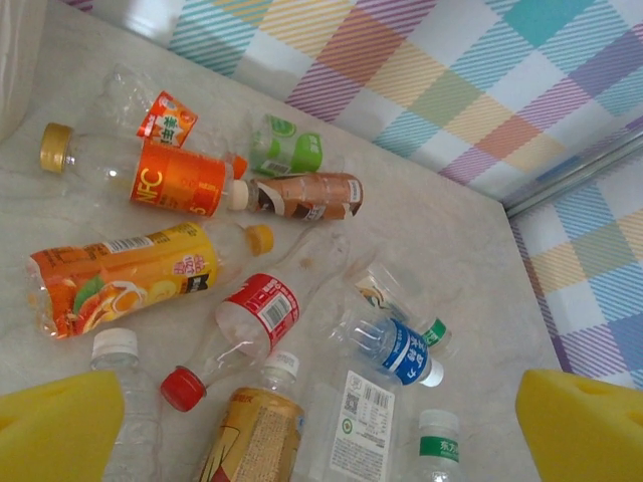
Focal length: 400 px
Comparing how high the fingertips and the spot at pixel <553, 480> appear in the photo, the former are higher.
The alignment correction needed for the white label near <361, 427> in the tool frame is 0.040 m to the right and 0.230 m down.
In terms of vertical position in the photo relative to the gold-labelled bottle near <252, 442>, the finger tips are further up.
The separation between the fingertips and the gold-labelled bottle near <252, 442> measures 0.222 m.
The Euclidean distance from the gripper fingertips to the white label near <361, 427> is 0.292 m.
